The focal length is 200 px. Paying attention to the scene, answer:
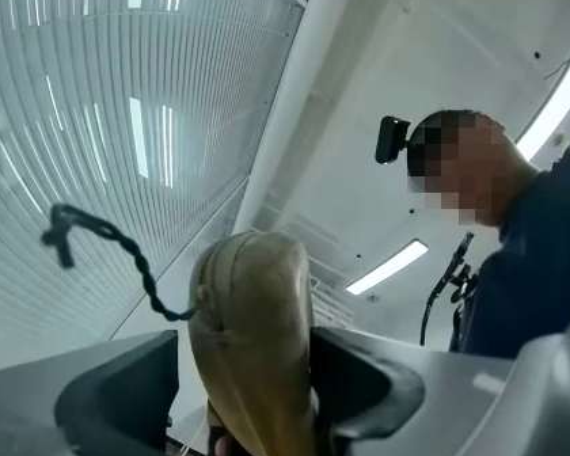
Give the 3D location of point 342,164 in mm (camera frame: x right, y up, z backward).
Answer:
(718, 762, -2468)

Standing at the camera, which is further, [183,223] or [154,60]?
[183,223]

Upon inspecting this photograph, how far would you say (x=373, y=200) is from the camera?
104.46 inches

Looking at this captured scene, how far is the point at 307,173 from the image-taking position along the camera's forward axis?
268.4cm

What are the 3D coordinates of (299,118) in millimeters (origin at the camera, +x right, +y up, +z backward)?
(202, 1275, -2255)

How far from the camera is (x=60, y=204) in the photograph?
0.26 meters

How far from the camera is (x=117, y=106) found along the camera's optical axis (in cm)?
28.6

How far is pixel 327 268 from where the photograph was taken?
12.176 ft

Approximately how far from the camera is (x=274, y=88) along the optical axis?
112.1cm

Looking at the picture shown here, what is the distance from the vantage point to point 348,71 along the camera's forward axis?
177.1 centimetres

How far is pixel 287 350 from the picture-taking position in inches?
3.34

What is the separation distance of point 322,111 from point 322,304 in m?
2.98

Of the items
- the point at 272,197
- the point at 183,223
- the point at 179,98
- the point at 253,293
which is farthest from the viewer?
the point at 272,197

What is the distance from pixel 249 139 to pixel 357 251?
8.801 ft

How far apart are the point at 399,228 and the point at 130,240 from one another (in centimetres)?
308.2

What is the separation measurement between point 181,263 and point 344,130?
2.14 m

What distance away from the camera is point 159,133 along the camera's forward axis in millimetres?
455

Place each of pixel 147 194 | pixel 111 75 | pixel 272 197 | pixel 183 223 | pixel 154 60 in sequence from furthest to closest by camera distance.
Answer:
pixel 272 197, pixel 183 223, pixel 147 194, pixel 154 60, pixel 111 75

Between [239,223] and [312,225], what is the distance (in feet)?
4.40

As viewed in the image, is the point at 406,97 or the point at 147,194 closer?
the point at 147,194

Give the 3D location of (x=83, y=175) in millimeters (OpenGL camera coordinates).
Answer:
(-407, 110, -286)

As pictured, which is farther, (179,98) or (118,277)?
(118,277)

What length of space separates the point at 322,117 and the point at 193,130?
76.62 inches
